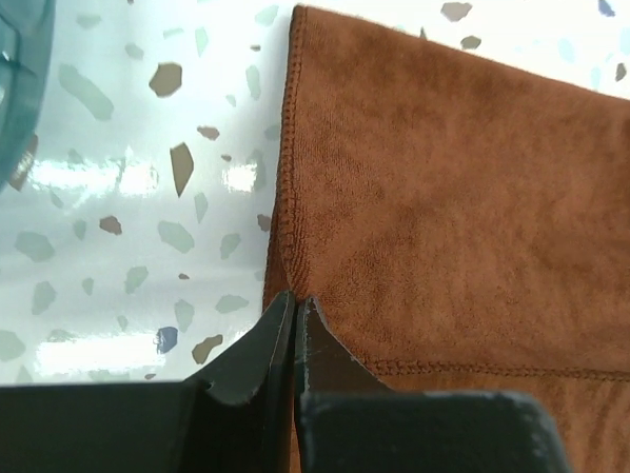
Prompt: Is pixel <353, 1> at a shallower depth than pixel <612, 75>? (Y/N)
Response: Y.

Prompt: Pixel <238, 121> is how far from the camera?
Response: 0.218 metres.

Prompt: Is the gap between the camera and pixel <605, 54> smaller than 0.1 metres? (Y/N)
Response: N.

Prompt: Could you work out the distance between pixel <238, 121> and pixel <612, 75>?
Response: 0.251 metres.

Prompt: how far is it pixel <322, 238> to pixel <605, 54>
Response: 0.231 metres.

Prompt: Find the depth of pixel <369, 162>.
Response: 0.228 metres.

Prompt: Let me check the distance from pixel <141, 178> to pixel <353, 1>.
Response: 0.151 metres.

